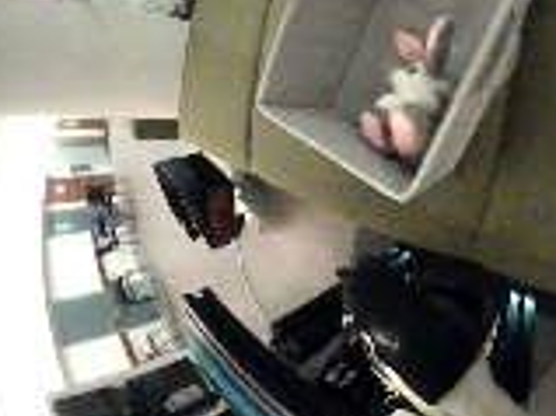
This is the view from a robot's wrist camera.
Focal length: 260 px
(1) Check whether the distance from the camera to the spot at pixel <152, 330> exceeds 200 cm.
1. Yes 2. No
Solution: 1.
